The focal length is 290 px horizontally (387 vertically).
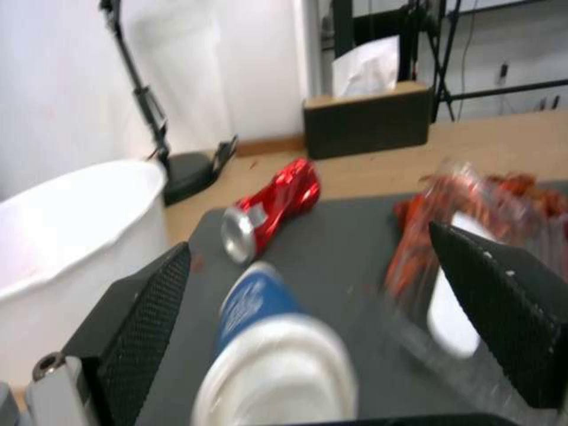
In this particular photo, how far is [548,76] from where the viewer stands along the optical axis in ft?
7.525

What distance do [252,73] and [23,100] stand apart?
607mm

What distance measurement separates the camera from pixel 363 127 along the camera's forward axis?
1.749 feet

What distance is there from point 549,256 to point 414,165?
25.2cm

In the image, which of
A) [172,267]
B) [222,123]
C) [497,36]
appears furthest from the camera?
[497,36]

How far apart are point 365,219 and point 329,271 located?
0.098 m

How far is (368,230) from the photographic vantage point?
36.5 cm

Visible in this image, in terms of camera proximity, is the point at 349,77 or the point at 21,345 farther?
the point at 349,77

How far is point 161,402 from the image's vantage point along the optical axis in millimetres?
235

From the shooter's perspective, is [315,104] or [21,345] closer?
[21,345]

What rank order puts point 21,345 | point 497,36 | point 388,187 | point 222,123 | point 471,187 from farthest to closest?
1. point 497,36
2. point 222,123
3. point 388,187
4. point 471,187
5. point 21,345

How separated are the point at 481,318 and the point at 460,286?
12mm

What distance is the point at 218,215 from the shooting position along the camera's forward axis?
1.503 feet

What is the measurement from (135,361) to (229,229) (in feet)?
0.869

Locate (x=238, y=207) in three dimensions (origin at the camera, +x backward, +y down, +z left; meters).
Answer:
(-0.334, -0.006, 0.051)

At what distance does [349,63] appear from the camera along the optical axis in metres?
0.559

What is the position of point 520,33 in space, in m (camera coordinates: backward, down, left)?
(-2.219, -1.050, -1.850)

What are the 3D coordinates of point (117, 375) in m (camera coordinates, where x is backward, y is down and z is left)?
(-0.072, 0.031, 0.042)

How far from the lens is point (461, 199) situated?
29.9cm

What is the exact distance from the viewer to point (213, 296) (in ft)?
1.047

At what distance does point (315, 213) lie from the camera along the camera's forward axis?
415 mm

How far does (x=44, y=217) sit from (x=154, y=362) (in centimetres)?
39.2
